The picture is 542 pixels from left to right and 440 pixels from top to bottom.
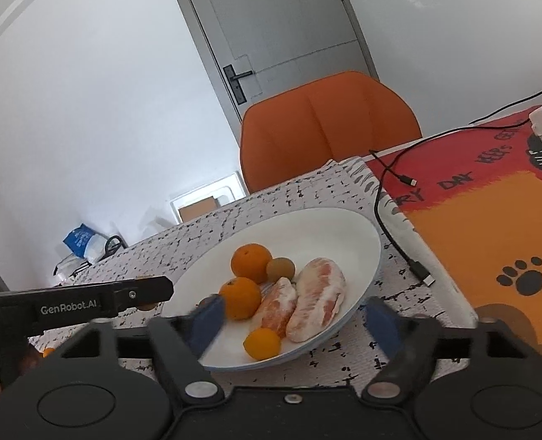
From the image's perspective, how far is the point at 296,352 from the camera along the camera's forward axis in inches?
6.86

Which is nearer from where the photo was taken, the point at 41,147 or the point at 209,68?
the point at 209,68

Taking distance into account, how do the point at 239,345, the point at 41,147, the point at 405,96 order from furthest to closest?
the point at 41,147 → the point at 405,96 → the point at 239,345

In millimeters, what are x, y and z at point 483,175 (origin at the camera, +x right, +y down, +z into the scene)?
(271, -59, 328)

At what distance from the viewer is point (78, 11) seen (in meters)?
1.370

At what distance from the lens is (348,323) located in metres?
0.220

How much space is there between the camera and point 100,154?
5.785ft

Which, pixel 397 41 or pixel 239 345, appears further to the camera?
pixel 397 41

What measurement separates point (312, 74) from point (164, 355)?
5.777 feet

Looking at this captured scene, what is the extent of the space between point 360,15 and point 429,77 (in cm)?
66.2

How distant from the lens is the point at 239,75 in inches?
62.68

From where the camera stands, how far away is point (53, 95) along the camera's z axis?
1.583 metres

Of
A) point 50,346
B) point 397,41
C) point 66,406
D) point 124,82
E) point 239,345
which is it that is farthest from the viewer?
point 124,82

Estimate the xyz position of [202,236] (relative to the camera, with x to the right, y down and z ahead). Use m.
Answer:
(-0.111, 0.027, 0.497)

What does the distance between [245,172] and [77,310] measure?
0.643 m

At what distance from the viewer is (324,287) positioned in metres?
0.231

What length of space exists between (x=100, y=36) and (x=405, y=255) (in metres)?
2.060

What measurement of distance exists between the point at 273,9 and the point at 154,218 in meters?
1.472

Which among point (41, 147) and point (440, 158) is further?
point (41, 147)

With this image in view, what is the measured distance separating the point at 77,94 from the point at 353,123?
176.9cm

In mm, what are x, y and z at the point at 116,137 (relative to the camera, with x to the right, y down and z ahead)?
(-973, -517, 1726)

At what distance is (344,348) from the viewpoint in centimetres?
20.1

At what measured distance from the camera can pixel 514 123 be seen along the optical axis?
426mm
